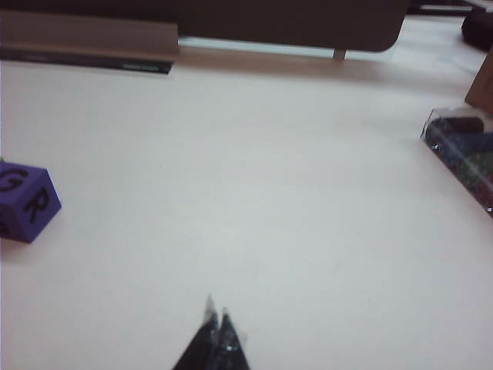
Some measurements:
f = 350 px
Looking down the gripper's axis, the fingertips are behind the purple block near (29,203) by 19.5 cm.
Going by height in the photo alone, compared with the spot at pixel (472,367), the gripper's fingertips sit higher.
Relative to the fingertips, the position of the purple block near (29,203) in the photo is higher.
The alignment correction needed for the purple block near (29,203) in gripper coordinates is 19.5 cm left and 10.0 cm down.
